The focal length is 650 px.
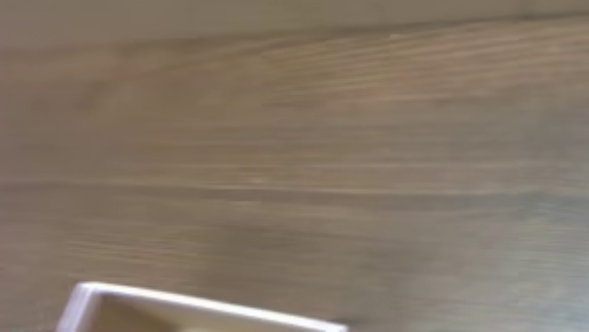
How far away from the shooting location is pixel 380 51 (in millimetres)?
558

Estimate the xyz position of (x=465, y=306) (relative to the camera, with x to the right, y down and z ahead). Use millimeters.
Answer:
(113, 93, 422)

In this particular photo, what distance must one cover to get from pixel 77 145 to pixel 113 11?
137 mm

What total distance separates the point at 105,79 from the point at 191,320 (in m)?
0.330

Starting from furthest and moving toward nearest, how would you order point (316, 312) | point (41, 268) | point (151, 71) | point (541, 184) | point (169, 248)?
point (151, 71)
point (41, 268)
point (169, 248)
point (316, 312)
point (541, 184)

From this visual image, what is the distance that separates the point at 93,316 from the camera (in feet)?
1.438

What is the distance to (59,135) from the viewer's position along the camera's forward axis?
27.24 inches

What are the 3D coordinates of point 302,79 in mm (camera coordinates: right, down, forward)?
(9, -77, 582)

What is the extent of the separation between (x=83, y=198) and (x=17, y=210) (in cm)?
7.8

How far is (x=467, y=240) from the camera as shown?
443 mm

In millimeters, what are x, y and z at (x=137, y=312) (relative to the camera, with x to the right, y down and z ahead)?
(-106, 101, 473)

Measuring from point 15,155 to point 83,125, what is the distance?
0.083 meters

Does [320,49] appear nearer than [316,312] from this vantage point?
No

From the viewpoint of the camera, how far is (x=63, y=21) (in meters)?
0.710

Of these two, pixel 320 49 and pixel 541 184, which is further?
pixel 320 49

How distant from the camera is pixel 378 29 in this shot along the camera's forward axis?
572 millimetres

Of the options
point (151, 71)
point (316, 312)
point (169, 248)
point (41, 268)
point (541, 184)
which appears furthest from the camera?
point (151, 71)

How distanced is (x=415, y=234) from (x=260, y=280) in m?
0.124

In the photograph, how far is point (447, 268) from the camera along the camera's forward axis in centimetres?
44.0

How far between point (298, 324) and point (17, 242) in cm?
38.0

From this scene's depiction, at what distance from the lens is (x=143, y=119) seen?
2.129 feet

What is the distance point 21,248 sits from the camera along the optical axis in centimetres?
63.7

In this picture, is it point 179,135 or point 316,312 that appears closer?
point 316,312
